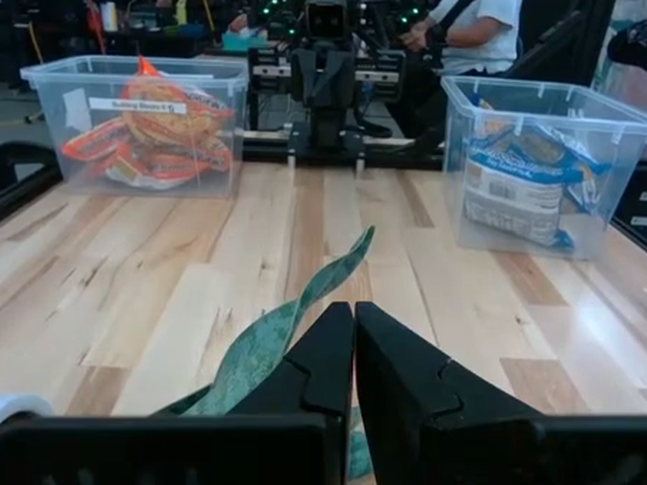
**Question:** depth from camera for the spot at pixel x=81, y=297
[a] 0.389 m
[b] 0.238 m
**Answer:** a

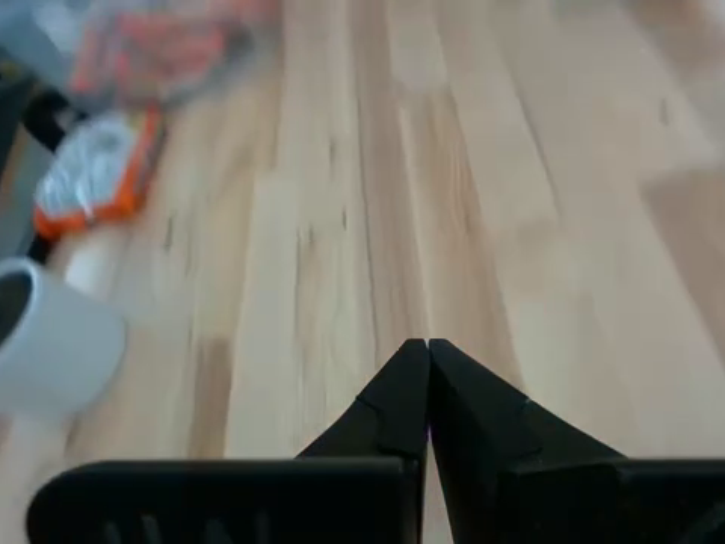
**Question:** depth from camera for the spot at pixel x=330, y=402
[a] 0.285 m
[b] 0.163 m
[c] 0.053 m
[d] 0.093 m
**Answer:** a

